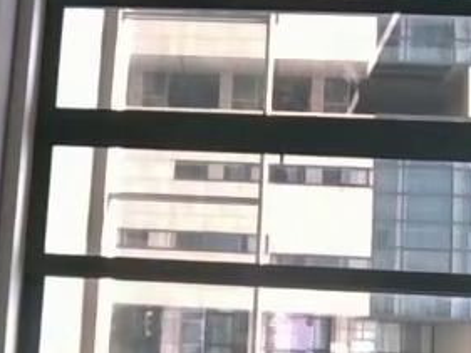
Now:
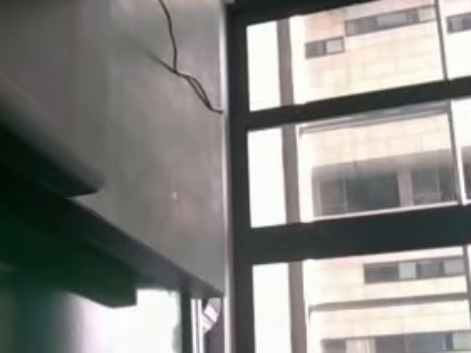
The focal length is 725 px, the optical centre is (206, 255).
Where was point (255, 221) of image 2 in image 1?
[61, 101]
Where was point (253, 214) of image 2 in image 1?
[60, 94]
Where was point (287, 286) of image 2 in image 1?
[90, 171]
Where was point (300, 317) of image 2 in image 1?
[99, 202]
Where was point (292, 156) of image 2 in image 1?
[111, 40]
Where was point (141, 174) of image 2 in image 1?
out of view
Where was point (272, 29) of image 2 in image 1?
out of view
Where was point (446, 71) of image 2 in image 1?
out of view
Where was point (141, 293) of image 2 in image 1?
out of view
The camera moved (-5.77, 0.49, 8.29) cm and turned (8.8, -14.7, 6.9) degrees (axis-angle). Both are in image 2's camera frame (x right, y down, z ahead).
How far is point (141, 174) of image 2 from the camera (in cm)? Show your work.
Match in image 1: out of view, so can't triangulate
Depth ≈ 60.7 cm
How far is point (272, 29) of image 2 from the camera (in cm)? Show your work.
Match in image 1: out of view, so can't triangulate
Depth ≈ 356.2 cm
